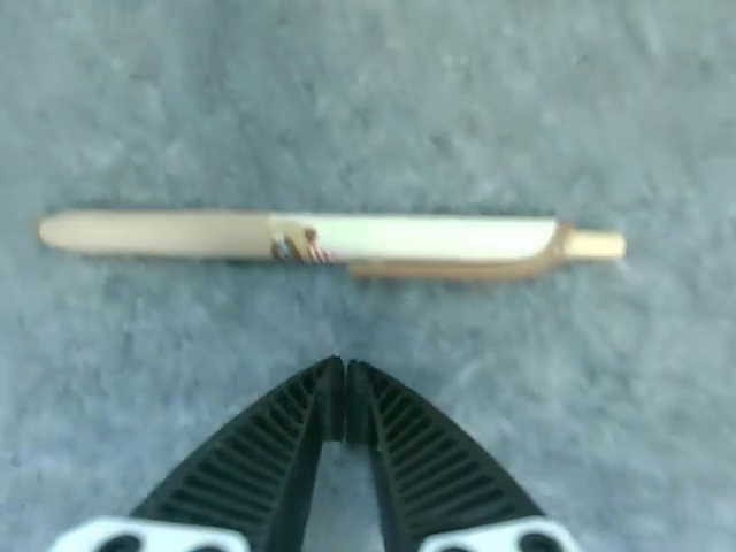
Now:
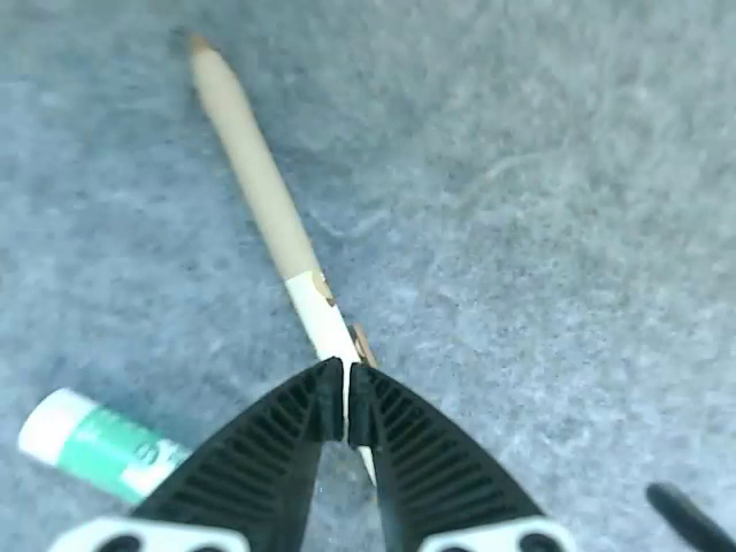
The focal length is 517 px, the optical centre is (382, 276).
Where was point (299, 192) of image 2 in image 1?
hidden
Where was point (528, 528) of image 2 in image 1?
on the gripper
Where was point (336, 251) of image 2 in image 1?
hidden
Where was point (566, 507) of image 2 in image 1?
out of view
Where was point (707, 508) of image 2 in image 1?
out of view
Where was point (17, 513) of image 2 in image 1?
out of view
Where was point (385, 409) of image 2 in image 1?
on the gripper
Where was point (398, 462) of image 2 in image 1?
on the gripper
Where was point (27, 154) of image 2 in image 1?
out of view
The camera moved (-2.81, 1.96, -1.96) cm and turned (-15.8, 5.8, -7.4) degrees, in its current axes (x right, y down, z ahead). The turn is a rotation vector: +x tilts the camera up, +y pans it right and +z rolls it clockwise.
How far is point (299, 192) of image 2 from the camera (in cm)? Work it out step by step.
Match in image 1: hidden, so can't triangulate
Depth by eye ≈ 14.1 cm
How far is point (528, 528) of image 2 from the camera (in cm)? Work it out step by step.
Match in image 1: it moves with the camera, so can't triangulate
Depth by eye ≈ 7.6 cm
